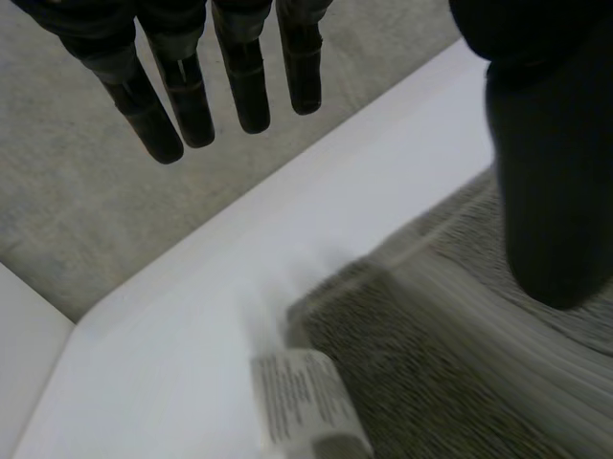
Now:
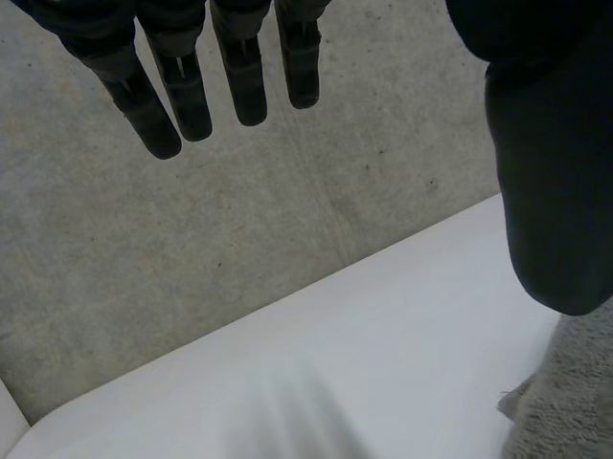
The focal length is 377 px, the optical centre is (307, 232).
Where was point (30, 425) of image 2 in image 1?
[74, 323]
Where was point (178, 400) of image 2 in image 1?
[218, 263]
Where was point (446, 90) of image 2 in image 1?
out of view
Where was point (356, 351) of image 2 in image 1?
[403, 169]
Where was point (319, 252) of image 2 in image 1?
[326, 100]
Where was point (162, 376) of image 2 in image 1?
[192, 251]
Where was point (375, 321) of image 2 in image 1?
[414, 140]
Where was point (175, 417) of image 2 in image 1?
[222, 275]
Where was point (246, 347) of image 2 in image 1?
[273, 204]
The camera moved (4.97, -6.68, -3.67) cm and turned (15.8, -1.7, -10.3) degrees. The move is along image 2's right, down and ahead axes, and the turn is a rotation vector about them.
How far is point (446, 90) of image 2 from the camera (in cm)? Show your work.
Same point in image 1: out of view, so can't triangulate
Estimated depth: about 71.0 cm
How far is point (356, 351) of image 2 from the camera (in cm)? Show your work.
Same point in image 1: (403, 169)
Lens distortion: small
Without the rotation = (403, 169) rotated by (-15.8, 1.7, 10.3) degrees = (415, 292)
Disparity in x = 415 - 356 = 59 px
Pixels from centre = 415 - 307 = 108 px
Depth = (focal length * move right - pixels from centre * move ahead) / disparity = (377 * 4.97 - 108 * (-3.67)) / 59 = (1873.69 - (-396.36)) / 59 = 2270.05 / 59 = 38.5 cm
